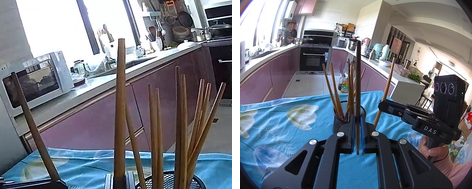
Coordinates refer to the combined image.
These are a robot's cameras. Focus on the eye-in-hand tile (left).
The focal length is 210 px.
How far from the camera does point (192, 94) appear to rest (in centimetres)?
197.7

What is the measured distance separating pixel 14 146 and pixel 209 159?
630 millimetres

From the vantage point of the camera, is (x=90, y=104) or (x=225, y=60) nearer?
(x=90, y=104)

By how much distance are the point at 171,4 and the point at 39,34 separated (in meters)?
1.91

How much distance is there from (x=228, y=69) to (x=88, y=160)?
2137 mm

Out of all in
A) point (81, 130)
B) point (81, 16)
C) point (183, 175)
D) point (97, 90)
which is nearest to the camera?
point (183, 175)

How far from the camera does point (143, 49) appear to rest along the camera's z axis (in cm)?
241.1

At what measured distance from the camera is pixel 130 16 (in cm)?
244.9

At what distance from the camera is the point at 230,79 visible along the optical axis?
211.5cm

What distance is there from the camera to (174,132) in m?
1.68

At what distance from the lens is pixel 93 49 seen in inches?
78.17

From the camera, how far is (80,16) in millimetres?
1899

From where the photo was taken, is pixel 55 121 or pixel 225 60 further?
pixel 225 60

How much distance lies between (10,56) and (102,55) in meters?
0.78

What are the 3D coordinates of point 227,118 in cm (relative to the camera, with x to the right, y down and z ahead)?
(119.9, 21.4, 196.0)

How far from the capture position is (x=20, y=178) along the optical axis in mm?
505

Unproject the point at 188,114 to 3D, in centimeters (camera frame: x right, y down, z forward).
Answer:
(69.4, 18.0, 187.6)

